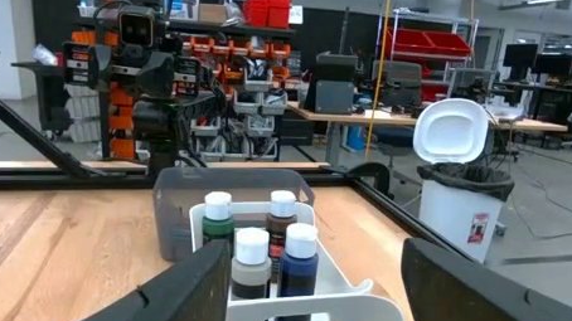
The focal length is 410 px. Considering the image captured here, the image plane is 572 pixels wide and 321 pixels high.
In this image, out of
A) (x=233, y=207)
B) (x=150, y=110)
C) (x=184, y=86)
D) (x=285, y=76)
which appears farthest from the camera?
(x=285, y=76)

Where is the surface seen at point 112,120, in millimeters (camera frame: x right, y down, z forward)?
(-1126, -261, 2631)

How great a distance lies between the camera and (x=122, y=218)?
0.592m

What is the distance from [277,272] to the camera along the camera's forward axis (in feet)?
1.334

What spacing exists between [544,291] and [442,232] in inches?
27.25

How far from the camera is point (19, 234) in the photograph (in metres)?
0.517

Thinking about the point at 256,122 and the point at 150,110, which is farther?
the point at 256,122

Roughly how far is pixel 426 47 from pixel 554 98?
2.134 m

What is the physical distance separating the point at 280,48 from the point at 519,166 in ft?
12.158

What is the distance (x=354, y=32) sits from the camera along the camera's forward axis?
16.716 feet

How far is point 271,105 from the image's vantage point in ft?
7.761

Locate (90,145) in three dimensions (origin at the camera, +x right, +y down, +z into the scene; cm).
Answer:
(-138.9, -10.7, 285.4)

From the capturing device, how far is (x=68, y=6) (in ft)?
11.654

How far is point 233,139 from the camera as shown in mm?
2501

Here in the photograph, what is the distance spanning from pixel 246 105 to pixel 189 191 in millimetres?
1807

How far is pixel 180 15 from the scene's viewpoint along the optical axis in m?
2.350

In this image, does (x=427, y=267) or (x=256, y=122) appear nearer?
(x=427, y=267)

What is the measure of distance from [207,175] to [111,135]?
7.682ft

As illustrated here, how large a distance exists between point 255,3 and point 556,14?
482.6cm

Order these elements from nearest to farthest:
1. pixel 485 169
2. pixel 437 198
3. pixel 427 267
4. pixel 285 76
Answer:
pixel 427 267, pixel 437 198, pixel 485 169, pixel 285 76

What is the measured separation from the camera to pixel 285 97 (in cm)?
248.4

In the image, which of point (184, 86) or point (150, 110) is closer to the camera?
point (184, 86)

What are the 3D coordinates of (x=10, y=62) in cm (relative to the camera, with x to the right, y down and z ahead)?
(-272.6, -97.3, 398.8)
